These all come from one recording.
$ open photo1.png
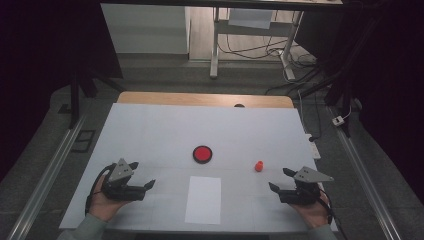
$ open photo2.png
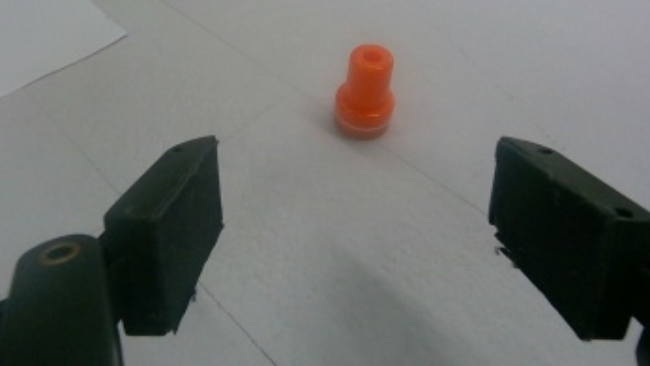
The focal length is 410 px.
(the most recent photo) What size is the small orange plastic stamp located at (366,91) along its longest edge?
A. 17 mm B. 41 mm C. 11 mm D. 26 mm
B

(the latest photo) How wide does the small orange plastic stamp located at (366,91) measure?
24 mm

